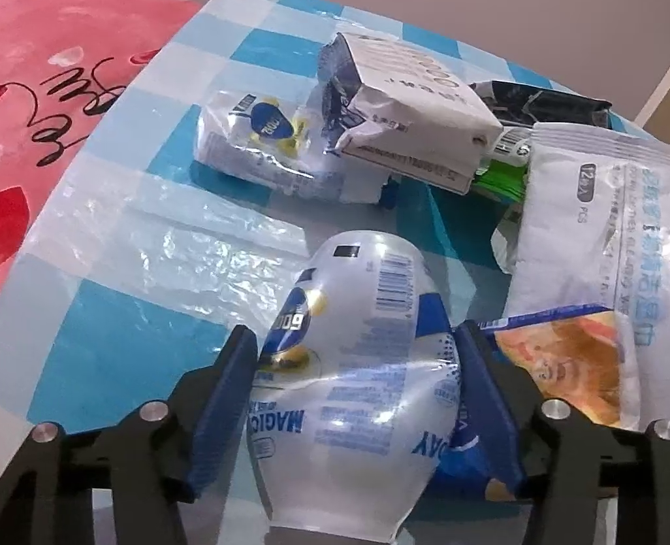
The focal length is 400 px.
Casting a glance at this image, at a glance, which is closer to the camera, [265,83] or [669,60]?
[265,83]

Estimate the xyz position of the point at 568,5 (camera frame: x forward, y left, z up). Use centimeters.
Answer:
(93.6, -77.0, 86.3)

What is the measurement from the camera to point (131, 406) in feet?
0.357

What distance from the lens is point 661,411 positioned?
7.7 cm

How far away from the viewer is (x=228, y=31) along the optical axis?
0.239 meters

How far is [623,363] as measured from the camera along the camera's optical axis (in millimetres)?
82

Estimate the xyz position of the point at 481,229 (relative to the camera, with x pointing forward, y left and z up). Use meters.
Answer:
(0.190, -0.073, 0.020)

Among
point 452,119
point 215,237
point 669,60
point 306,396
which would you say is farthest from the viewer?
point 669,60

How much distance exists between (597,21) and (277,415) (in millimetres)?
1505

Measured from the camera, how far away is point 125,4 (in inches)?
17.41

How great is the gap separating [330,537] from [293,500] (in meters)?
0.029

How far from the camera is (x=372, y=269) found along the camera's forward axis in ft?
0.368

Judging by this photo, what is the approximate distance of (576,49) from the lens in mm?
1052

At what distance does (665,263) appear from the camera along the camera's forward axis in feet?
0.301

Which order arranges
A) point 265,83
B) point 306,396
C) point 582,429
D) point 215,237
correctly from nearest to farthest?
point 582,429 < point 306,396 < point 215,237 < point 265,83

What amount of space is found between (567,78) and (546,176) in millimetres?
1437

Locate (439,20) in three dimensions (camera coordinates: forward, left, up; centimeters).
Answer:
(114.1, -35.4, 85.4)

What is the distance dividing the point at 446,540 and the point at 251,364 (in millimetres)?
87

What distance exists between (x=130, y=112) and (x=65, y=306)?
10.9 centimetres

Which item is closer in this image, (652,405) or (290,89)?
(652,405)

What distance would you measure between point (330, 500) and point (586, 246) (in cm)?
10.7

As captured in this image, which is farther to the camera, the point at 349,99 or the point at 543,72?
the point at 543,72

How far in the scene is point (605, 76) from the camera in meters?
1.087
